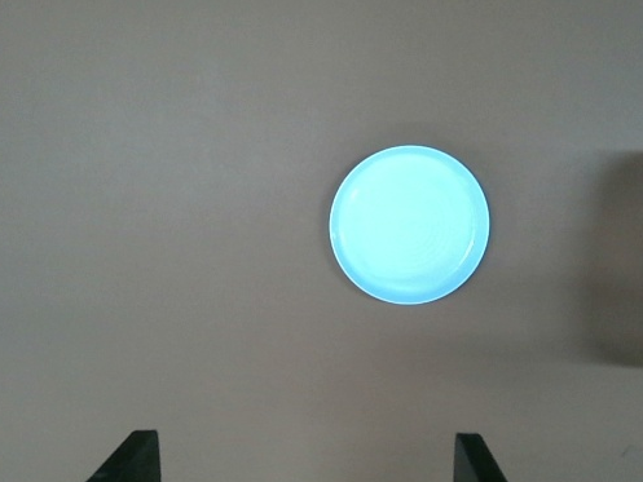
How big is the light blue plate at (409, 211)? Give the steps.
Actual size ≈ 18.7 cm
Edges: (330, 225), (489, 225)
Apparent size = 489 − 330 = 159 px
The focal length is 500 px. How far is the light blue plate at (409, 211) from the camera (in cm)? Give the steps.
Depth = focal length × actual size ÷ apparent size = 500 × 18.7 ÷ 159 = 58.8 cm
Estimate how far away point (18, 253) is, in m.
0.640
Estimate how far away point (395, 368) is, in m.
0.631
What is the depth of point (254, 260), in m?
0.624
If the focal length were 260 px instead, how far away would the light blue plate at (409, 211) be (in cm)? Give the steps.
Depth = focal length × actual size ÷ apparent size = 260 × 18.7 ÷ 159 = 30.6 cm
